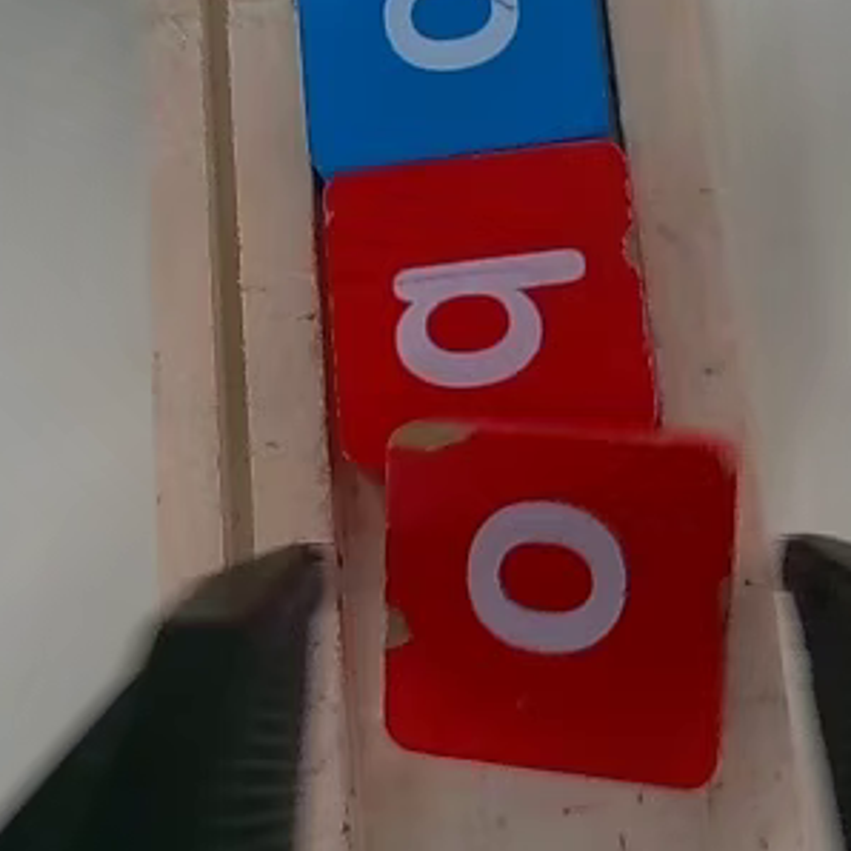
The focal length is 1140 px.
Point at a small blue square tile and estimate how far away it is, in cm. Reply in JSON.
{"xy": [449, 1], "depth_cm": 11.0}
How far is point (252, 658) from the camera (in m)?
0.085
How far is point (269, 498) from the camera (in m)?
0.114
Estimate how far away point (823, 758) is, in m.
0.109
